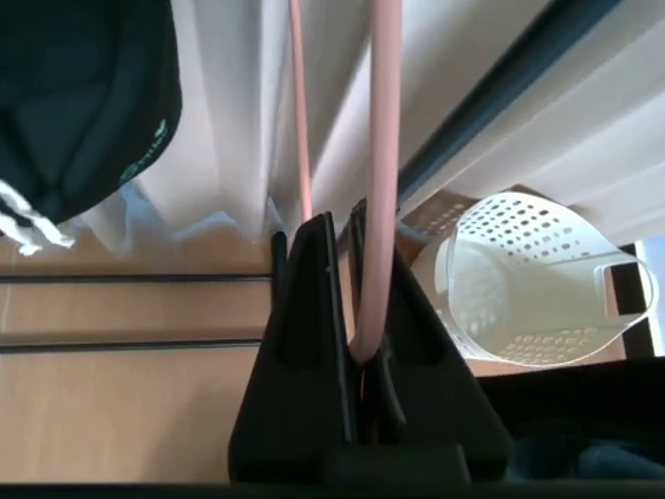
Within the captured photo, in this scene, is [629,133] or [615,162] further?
[615,162]

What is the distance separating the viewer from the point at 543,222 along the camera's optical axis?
112.7cm

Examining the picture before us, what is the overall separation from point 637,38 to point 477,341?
34.55 inches

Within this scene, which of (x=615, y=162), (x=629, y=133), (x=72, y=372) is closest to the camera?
(x=629, y=133)

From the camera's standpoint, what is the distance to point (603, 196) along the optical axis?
1.00m

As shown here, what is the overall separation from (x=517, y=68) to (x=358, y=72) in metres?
0.33

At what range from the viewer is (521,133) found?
0.77m

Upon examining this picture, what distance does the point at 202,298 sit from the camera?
1.15 metres

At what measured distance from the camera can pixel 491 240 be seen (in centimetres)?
128.0

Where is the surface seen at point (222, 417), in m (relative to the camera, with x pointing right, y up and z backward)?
(-0.270, -0.412, -1.088)

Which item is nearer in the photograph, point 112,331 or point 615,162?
point 615,162

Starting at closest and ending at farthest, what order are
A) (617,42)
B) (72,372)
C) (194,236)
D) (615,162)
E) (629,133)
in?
(617,42), (629,133), (615,162), (72,372), (194,236)

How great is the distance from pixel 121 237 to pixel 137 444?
493 mm

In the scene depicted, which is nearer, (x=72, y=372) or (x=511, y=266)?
(x=72, y=372)

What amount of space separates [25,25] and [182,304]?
3.100ft

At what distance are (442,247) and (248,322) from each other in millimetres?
520

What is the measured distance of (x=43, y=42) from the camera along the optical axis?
268mm

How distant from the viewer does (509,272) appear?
1301mm

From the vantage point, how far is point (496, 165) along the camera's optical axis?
88.4cm

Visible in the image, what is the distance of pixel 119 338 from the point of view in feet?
3.54

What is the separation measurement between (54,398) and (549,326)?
1209 millimetres

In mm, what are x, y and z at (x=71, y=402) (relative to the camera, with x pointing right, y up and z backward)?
(-613, -360, -1020)

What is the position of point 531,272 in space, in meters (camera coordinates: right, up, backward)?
(0.533, -0.062, -1.246)
